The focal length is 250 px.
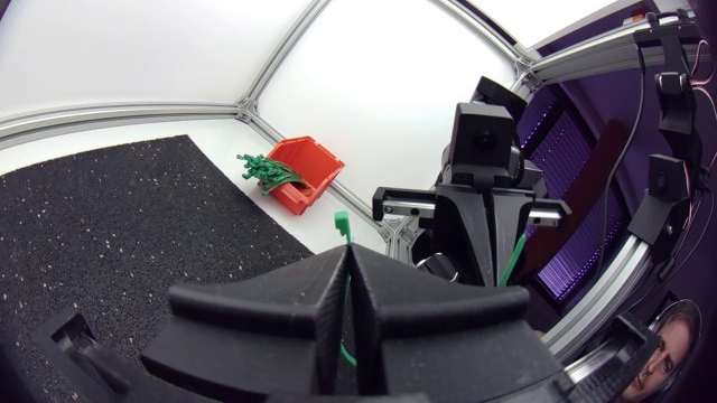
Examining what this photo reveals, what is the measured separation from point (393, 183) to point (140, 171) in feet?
2.370

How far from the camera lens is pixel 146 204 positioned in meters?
0.301

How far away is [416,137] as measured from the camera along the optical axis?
0.791 meters

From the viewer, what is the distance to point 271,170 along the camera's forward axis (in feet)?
1.570

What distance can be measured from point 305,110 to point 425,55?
44.6 cm

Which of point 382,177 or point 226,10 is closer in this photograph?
point 226,10

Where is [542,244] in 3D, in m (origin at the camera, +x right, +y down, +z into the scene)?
(1.784, 0.567, 1.778)

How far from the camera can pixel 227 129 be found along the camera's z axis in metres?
0.718

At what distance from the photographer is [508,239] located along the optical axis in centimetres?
12.2

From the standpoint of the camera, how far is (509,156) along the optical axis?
16.4cm

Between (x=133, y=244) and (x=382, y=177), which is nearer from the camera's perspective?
(x=133, y=244)

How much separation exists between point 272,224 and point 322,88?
0.520 meters

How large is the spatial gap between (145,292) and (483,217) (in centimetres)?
34.5

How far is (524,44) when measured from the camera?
0.564 metres

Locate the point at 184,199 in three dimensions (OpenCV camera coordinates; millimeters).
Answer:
(-281, 29, 372)

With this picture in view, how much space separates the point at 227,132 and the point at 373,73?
1.630ft

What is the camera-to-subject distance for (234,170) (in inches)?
22.41

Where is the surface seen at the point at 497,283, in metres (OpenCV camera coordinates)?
(0.075, 0.051, 0.104)

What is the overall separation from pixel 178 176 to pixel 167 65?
291 mm

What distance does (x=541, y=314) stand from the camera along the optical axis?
2174 millimetres

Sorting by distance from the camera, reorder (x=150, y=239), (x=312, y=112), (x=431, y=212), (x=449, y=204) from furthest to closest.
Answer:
(x=312, y=112) > (x=150, y=239) > (x=431, y=212) > (x=449, y=204)

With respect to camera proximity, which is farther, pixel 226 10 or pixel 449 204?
pixel 226 10

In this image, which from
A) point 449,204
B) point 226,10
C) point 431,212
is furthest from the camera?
point 226,10
